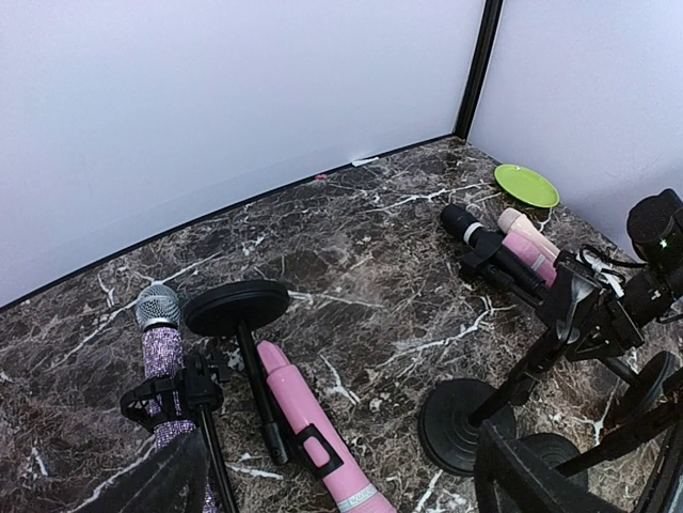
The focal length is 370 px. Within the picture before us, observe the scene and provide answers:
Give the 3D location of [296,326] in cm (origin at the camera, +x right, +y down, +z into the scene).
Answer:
(-4.3, 8.0, 42.7)

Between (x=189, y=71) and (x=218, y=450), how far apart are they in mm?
443

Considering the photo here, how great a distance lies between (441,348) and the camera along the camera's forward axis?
0.42 meters

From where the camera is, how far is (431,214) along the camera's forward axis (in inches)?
23.64

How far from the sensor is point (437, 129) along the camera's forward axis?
2.769 feet

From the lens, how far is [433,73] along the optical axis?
0.71 meters

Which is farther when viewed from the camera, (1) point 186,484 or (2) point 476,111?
(2) point 476,111

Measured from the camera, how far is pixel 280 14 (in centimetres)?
43.9

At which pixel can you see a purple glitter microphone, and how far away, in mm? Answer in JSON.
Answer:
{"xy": [159, 341], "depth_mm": 313}

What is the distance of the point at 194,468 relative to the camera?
0.08 metres

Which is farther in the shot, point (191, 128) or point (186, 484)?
point (191, 128)

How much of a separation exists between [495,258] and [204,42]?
1.631 feet

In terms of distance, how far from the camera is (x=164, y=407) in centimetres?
26.7

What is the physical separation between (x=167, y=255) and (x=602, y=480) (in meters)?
0.64

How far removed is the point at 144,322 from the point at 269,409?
0.15m

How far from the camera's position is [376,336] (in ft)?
1.40

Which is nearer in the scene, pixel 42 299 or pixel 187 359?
pixel 187 359

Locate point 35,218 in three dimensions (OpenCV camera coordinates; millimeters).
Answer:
(-406, -54, 384)
